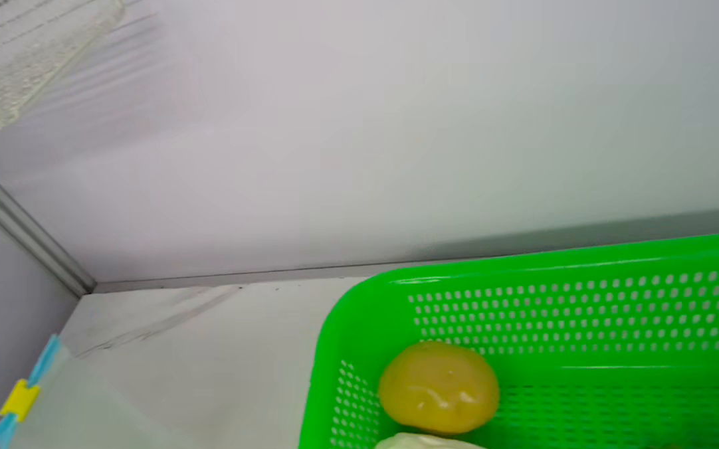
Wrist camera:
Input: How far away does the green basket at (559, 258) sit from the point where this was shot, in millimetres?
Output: Around 341 millimetres.
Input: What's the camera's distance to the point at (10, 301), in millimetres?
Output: Around 574 millimetres.
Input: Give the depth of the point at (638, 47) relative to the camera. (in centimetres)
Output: Around 34.2 centimetres.
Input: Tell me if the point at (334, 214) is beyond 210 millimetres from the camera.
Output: Yep.
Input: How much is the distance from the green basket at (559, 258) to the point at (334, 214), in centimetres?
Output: Around 23.0 centimetres.
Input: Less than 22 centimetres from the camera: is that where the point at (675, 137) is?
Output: Nope.
